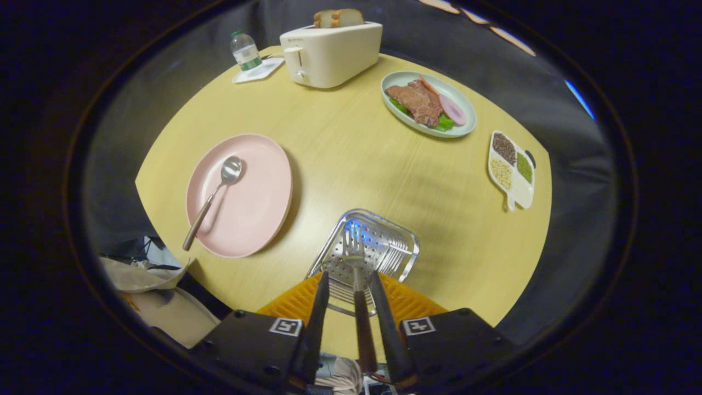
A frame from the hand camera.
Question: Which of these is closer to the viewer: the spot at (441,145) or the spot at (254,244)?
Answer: The spot at (254,244)

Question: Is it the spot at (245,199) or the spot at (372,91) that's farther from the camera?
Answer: The spot at (372,91)

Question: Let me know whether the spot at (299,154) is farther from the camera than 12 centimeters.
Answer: Yes

